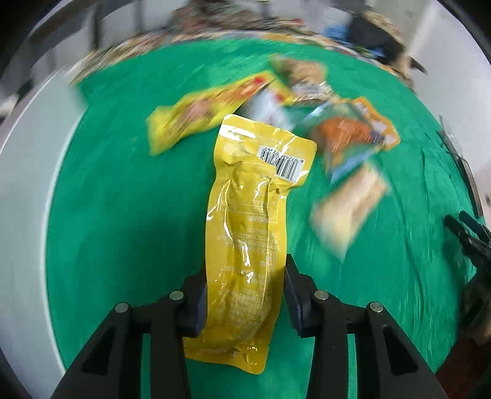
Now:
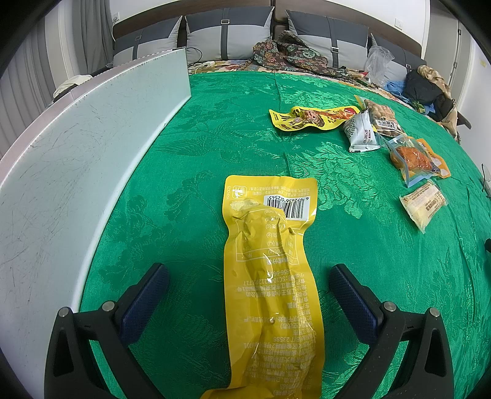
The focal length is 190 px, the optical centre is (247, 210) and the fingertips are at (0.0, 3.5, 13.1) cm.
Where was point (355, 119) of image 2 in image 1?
[253, 101]
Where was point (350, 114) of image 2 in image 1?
[253, 88]
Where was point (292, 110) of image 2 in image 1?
[178, 104]
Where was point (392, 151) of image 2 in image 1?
[311, 131]
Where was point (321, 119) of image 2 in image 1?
[211, 109]
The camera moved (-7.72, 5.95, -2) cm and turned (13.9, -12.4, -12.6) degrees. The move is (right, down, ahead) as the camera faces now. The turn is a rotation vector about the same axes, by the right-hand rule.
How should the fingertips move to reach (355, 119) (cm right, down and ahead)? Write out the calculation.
In image 1: (253, 101)
Lens distortion: too large to triangulate
Estimated depth ~ 18.2 cm
Right of the camera ~ 13.0 cm
Down from the camera ~ -10.9 cm
From the fingertips = (right, down, depth) - fingertips = (13.0, -10.9, 18.2) - (0.0, 3.5, 13.1) = (13.0, -14.4, 5.1) cm
Would the fingertips close on that exact spot? no
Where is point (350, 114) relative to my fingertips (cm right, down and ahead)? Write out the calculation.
In image 1: (253, 88)
Lens distortion: too large to triangulate
Estimated depth ~ 23.2 cm
Right of the camera ~ 15.8 cm
Down from the camera ~ -14.8 cm
From the fingertips = (right, down, depth) - fingertips = (15.8, -14.8, 23.2) - (0.0, 3.5, 13.1) = (15.8, -18.3, 10.1) cm
Would the fingertips close on that exact spot? no
